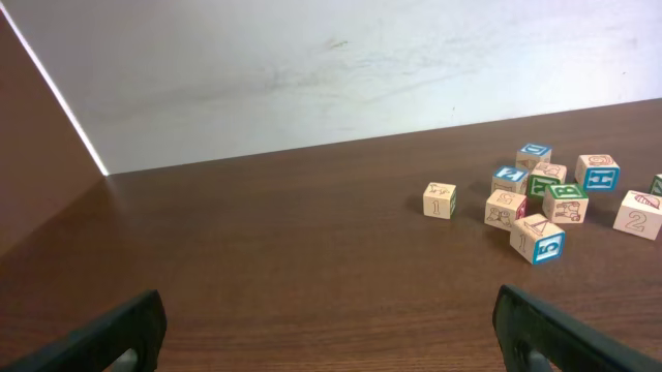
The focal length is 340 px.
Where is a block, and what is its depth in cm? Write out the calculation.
Location: (536, 236)
Edge pixels: (514, 222), (559, 255)
Size in pixels = √((559 - 514)² + (255 - 222)²) = 56 px
Physical size ≈ 4.9 cm
Distance from the camera = focal length × physical size / size in pixels = 340 × 4.9 / 56 = 29.8 cm
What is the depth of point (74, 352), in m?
0.062
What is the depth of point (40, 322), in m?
0.357
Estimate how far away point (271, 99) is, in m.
0.599
